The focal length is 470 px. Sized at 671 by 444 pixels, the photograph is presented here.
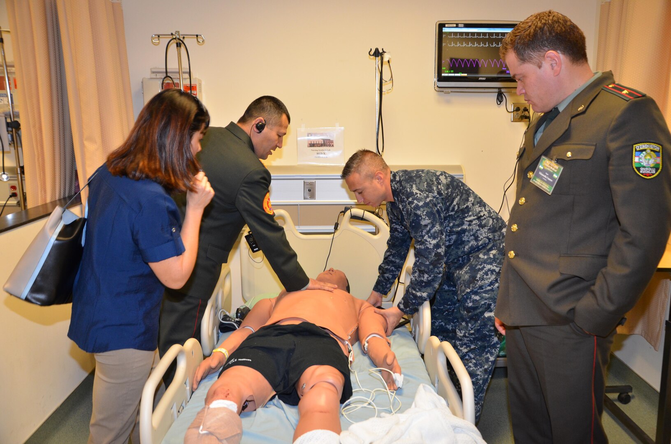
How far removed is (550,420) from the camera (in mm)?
1763

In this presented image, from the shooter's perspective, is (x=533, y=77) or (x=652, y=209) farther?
(x=533, y=77)

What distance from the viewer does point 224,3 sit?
11.8 ft

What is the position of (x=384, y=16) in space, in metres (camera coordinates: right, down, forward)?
(0.38, -1.60, 3.64)

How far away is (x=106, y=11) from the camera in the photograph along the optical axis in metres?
3.23

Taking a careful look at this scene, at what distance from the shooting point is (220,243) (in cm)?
239

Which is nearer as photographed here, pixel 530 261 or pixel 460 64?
pixel 530 261

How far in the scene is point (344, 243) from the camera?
3.18 meters

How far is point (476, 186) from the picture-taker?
388 centimetres

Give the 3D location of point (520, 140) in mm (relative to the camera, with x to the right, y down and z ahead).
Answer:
(1519, -670, 3834)

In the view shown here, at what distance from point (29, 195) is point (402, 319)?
2555 millimetres

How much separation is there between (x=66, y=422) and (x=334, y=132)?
266 cm

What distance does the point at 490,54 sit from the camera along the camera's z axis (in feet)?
11.8

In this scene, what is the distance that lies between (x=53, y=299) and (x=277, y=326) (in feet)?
2.98

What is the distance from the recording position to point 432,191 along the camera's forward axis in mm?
2281

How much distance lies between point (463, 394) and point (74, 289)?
1.47 meters

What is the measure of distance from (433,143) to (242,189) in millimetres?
2043

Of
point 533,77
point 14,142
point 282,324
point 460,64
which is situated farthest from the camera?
point 460,64

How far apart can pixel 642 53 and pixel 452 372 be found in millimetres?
2332

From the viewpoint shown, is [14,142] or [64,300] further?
[14,142]

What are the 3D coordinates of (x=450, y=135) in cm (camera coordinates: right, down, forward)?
(94, -70, 380)

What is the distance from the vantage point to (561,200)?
157 centimetres

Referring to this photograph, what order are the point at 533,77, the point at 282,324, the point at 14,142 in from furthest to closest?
the point at 14,142 > the point at 282,324 > the point at 533,77
